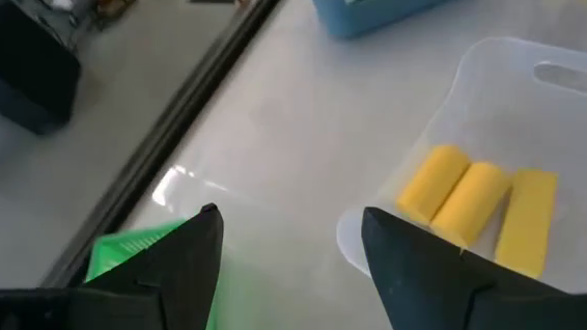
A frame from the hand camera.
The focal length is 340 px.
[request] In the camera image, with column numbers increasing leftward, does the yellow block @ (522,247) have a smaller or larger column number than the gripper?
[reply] smaller
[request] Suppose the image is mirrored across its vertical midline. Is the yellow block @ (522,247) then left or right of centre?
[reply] left
